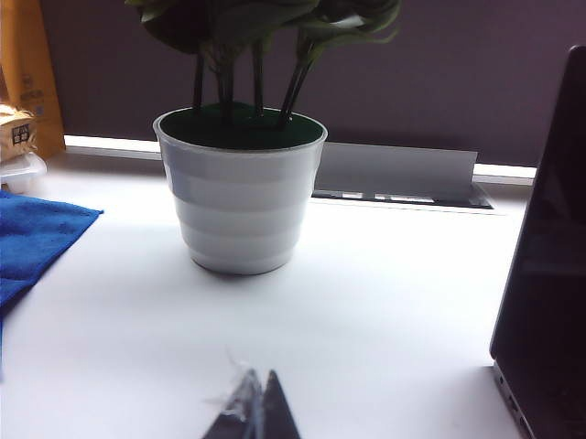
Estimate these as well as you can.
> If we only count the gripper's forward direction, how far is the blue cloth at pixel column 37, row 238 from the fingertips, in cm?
30.0
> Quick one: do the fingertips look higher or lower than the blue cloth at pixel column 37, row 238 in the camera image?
lower
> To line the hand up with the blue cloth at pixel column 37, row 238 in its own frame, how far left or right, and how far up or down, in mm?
left: 264 / down: 145
